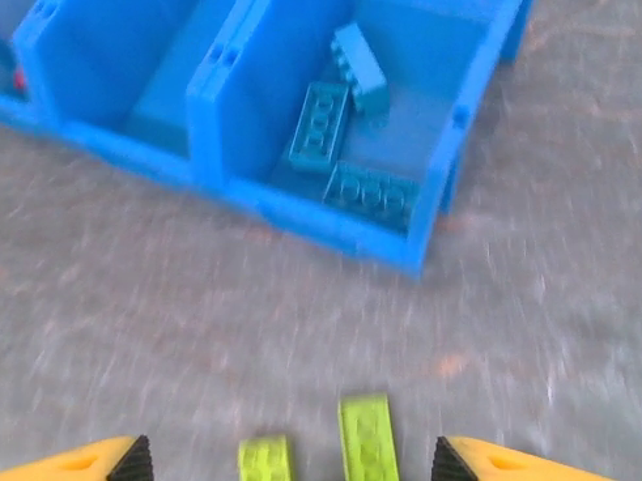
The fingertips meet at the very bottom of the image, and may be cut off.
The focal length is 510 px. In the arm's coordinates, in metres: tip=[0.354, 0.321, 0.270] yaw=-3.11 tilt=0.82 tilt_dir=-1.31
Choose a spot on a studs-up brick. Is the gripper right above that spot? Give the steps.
Studs-up brick: pixel (266, 471)
Where the gripper would land: (383, 450)
Error right in the image ~ -0.073 m
Error up in the image ~ -0.013 m
Image right, in the arm's axes = (cos(yaw), sin(yaw)) = (cos(-3.11), sin(-3.11)) = (-1.000, -0.032)
Image up, in the arm's axes = (-sin(yaw), cos(yaw)) = (0.032, -1.000)
Move = error right * image right + error up * image up = -0.073 * (-1.000, -0.032) + (-0.013) * (0.032, -1.000) = (0.073, 0.015) m
Goal = tip + move = (0.354, 0.321) + (0.073, 0.015) = (0.427, 0.336) m
Distance to move = sqrt(0.073**2 + 0.015**2) = 0.075 m
Lined up (within 0.02 m)? 0.075 >= 0.02, so no
